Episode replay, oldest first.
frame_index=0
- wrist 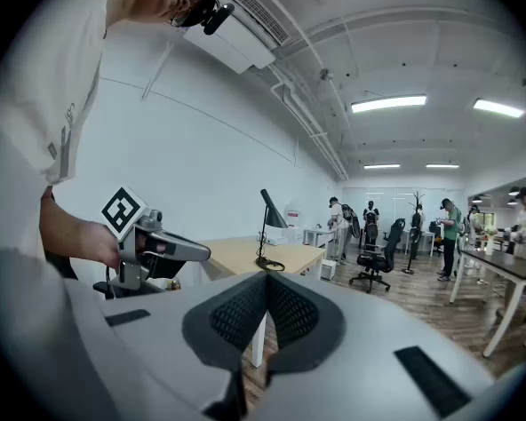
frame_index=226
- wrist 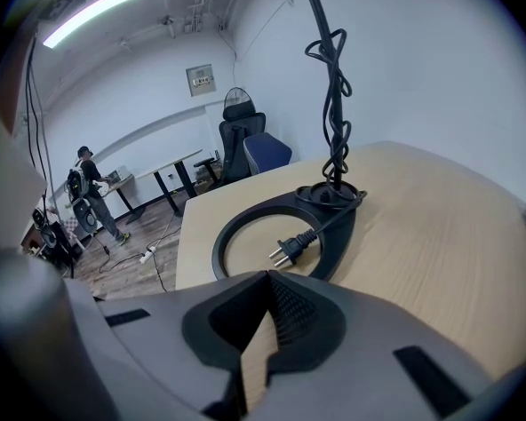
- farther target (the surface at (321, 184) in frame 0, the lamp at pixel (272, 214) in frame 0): The surface at (321, 184) in frame 0.
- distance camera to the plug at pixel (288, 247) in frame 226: 0.5ft.
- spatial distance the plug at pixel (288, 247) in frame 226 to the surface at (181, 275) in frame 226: 0.5ft.
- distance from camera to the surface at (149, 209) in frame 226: 7.6ft.
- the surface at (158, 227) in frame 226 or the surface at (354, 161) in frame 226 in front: The surface at (354, 161) in frame 226.
